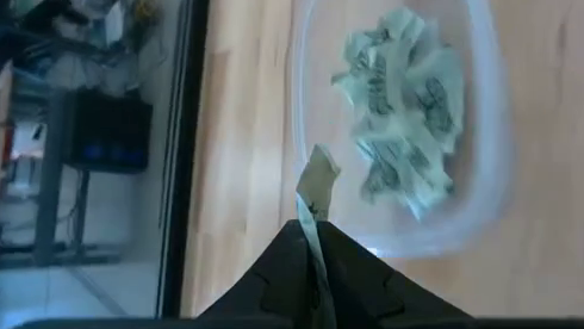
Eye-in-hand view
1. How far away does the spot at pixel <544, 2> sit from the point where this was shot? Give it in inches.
6.7 inches
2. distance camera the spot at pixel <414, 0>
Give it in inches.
8.6 inches
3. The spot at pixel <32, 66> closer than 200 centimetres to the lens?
Nope
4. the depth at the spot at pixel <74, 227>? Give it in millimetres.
2838 millimetres
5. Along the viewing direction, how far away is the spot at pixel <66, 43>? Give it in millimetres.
2966 millimetres
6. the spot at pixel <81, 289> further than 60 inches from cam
Yep
